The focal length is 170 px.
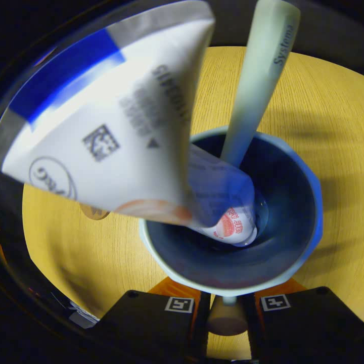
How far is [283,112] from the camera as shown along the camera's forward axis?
15.1 centimetres

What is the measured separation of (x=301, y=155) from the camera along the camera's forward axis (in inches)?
5.32

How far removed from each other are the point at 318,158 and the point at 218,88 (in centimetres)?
17.1

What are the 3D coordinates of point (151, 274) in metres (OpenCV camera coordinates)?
(-0.044, 0.121, 0.162)

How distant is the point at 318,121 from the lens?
13.3 centimetres

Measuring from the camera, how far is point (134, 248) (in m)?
0.176

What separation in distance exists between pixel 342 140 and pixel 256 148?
16.1cm

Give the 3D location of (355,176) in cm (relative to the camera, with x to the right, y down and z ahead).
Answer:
(19.4, -1.0, 10.4)

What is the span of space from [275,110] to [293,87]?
0.241ft

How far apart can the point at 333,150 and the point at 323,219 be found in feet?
0.304

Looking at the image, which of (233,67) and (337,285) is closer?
(337,285)

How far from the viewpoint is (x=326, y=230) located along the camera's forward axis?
0.108 metres

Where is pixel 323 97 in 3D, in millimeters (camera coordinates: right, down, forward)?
(190, -149, 135)

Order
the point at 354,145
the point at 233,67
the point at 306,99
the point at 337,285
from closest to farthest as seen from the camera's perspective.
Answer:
1. the point at 337,285
2. the point at 354,145
3. the point at 306,99
4. the point at 233,67

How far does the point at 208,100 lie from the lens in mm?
191

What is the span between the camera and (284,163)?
6.8 cm

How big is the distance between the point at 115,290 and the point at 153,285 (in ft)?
0.274

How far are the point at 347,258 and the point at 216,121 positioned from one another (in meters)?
0.247

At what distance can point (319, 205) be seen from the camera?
48 millimetres

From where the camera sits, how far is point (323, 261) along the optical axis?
101mm

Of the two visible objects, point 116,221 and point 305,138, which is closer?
point 305,138

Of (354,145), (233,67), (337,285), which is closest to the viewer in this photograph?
(337,285)
